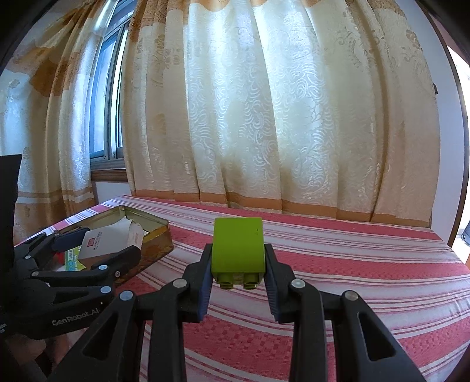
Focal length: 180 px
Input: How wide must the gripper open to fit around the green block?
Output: My estimate is 32 mm.
